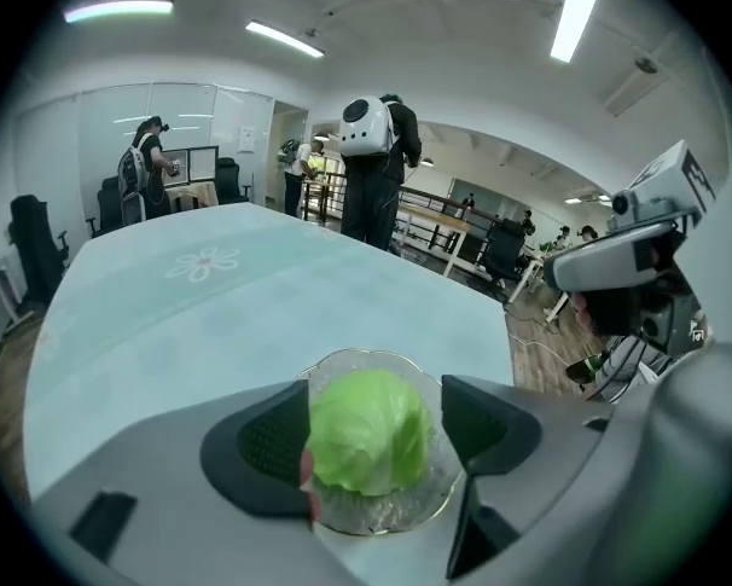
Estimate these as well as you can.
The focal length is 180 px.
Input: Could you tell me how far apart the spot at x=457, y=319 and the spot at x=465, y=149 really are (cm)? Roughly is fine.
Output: 513 cm
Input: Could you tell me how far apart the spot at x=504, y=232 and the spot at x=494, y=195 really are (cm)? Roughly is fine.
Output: 251 cm
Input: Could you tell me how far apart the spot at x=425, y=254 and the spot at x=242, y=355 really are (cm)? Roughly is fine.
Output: 326 cm
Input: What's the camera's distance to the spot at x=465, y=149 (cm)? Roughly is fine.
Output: 336 cm
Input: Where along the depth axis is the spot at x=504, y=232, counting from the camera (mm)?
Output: 2124 mm
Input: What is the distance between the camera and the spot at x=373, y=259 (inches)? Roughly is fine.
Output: 19 in
